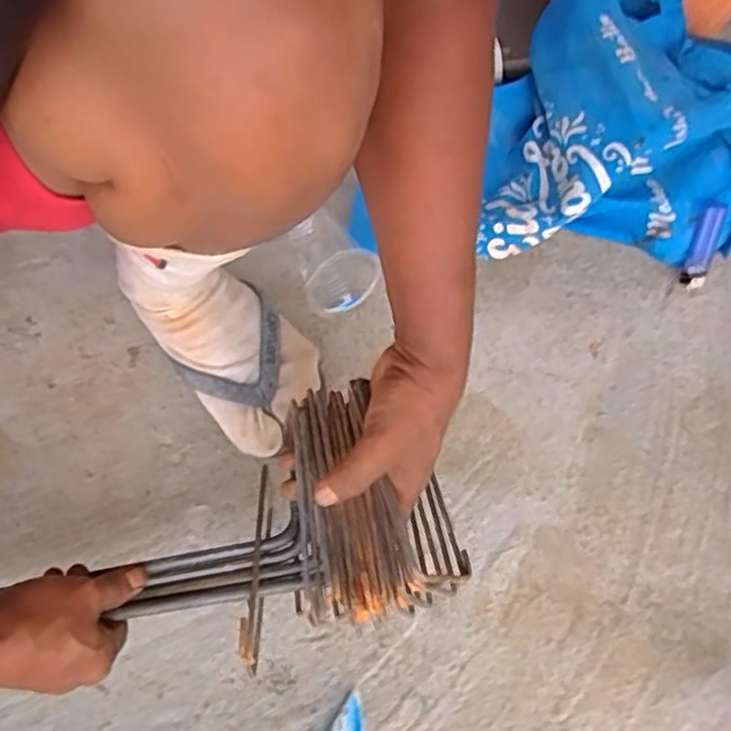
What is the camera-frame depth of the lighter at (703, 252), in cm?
68.4
